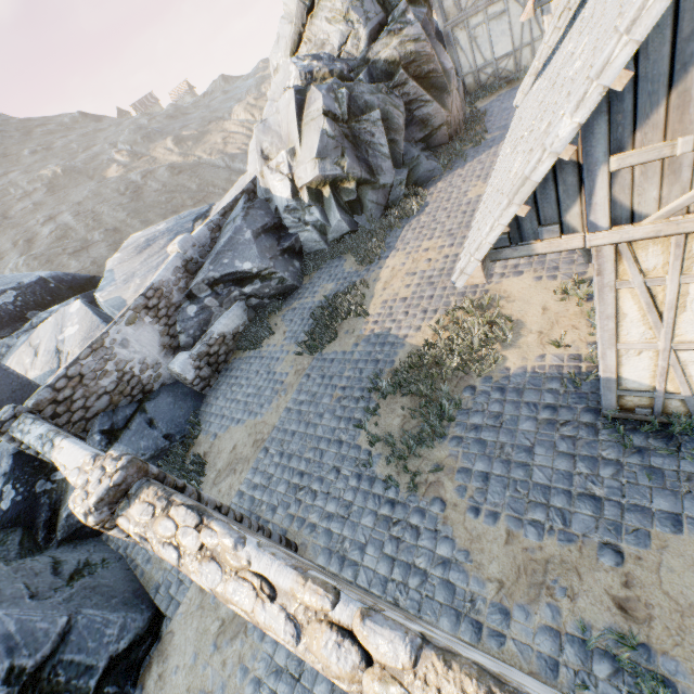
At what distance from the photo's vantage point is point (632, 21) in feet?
5.65

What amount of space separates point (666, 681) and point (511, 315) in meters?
5.12

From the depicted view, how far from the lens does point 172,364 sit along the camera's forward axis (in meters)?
9.94

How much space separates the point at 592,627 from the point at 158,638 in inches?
254

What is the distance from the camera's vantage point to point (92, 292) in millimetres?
14586

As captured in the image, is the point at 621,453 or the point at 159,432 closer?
the point at 621,453

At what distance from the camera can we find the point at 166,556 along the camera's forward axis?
118 inches

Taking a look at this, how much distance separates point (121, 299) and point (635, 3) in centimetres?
1438

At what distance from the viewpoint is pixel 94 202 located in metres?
44.2

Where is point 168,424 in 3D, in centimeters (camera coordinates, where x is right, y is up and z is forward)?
(-478, -208, 929)

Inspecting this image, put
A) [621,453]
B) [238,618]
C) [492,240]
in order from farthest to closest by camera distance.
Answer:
[238,618], [621,453], [492,240]

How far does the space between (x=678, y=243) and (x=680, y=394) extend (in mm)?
2155

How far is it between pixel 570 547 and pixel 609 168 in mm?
3998

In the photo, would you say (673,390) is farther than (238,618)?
No

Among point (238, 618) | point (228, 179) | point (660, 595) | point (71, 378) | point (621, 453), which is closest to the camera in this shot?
point (660, 595)

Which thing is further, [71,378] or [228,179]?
[228,179]

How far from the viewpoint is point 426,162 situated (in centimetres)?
1269

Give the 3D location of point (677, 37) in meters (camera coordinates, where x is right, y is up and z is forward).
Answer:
(1.78, 1.67, 1.87)

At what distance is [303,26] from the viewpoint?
41.7ft

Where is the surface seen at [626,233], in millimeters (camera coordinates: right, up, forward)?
(2159, 876, 2684)

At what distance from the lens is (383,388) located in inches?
268

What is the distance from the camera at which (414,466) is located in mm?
5633

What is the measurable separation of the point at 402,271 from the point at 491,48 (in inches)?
504
